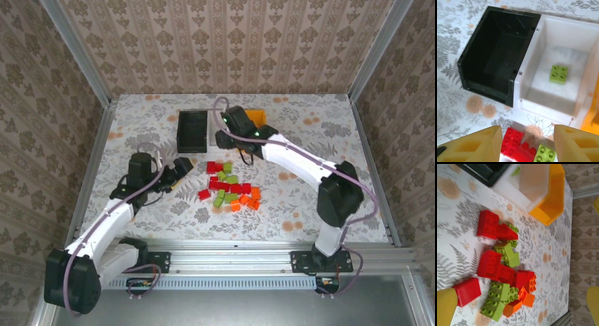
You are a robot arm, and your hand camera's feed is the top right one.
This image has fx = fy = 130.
The camera sees the white bin located at (530, 74) at a depth of 25.7 centimeters.
For the fingers to line up with the black bin located at (498, 64), the hand should shift 6.6 centimeters to the left.
Seen from the wrist camera, the white bin located at (530, 74) is offset from the fingertips by 0.8 centimeters to the right.
For the fingertips to be even with the black bin located at (498, 64), the arm must advance 23.4 centimeters.
